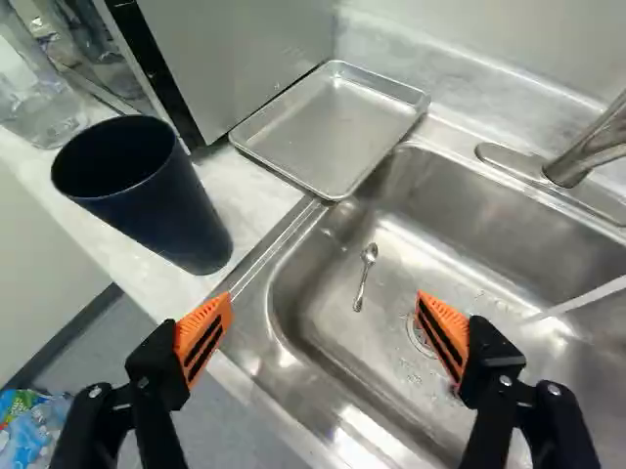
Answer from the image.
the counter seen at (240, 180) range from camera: 371 mm
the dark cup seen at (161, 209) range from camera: 179 mm
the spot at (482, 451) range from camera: 78 mm
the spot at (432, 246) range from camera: 526 mm
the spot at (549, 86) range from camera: 358 mm
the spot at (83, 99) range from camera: 457 mm
